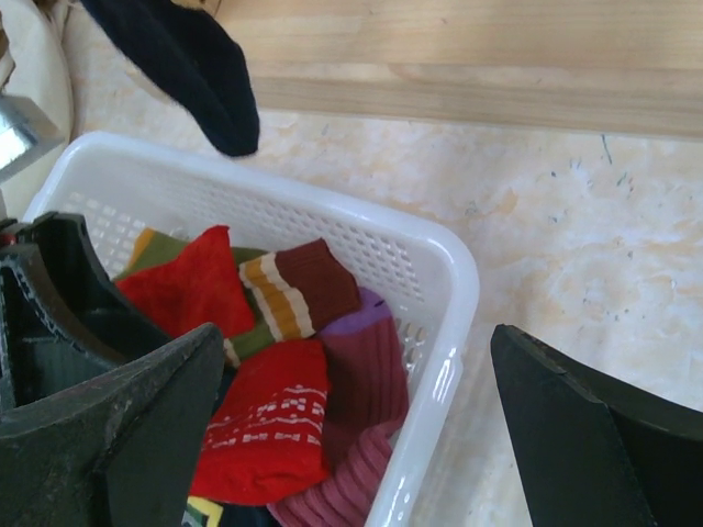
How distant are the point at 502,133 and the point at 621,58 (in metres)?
0.10

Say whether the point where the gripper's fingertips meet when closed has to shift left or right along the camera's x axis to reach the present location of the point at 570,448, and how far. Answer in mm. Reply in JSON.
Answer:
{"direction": "right", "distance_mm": 41}

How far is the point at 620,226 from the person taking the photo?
1.004 feet

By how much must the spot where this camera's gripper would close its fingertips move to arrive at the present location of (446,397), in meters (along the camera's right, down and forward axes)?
(0.042, 0.042, 0.072)

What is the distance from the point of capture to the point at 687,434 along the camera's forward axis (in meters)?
0.06

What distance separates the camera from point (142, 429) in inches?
3.74

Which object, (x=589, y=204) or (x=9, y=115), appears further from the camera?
(x=589, y=204)

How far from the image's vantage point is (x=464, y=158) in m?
0.36

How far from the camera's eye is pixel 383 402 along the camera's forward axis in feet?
1.05

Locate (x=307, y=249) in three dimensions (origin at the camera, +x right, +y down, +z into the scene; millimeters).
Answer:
(-29, -9, 316)

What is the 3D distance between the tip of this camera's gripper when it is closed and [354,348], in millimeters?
185

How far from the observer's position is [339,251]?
31.9cm

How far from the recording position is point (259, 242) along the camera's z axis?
0.38 meters

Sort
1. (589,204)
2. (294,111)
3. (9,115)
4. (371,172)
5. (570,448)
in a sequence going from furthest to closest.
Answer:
1. (294,111)
2. (371,172)
3. (589,204)
4. (9,115)
5. (570,448)

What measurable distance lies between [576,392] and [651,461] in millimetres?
24

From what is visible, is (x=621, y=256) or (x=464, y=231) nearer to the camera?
(x=621, y=256)

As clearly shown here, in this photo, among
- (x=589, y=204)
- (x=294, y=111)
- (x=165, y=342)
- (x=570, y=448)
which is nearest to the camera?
(x=570, y=448)

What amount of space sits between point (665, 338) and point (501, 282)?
104 mm

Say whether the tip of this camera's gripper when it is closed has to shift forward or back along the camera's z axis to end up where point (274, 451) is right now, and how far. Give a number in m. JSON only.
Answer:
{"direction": "forward", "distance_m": 0.087}

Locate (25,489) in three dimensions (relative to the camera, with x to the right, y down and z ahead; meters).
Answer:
(-0.043, 0.030, 0.064)

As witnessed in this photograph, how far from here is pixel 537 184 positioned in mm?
335

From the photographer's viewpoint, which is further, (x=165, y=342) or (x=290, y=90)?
(x=290, y=90)

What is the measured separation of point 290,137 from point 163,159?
13.1cm

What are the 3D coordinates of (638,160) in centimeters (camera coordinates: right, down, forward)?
(19.5, -7.0, 31.2)

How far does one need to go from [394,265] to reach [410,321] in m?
0.06

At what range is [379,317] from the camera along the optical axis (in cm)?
33.1

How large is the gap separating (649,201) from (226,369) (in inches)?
12.29
